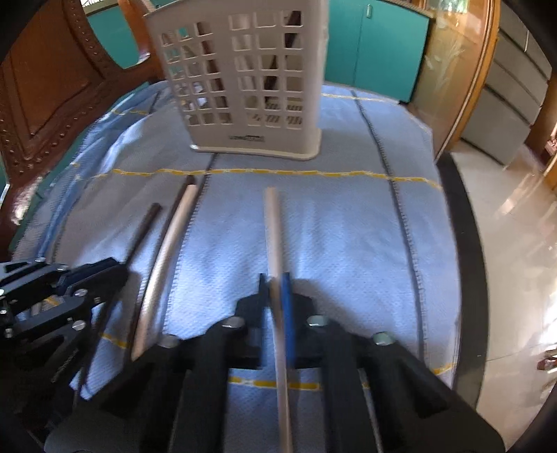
Q1. Work out how far point <233, 277> is from the camera's viewpoint.
Options: 132 mm | 463 mm | 70 mm | 247 mm
A1. 132 mm

Q2. How far into the scene is point <452, 278>, counting from the camera?
Options: 191 mm | 117 mm
A2. 117 mm

Q3. How far is the pale chopstick at <271, 223> to point <233, 277>?
Options: 29 mm | 46 mm
A3. 46 mm

Q4. How far is point <243, 84> away from point <213, 278>?
Options: 144 mm | 264 mm | 79 mm
A4. 144 mm

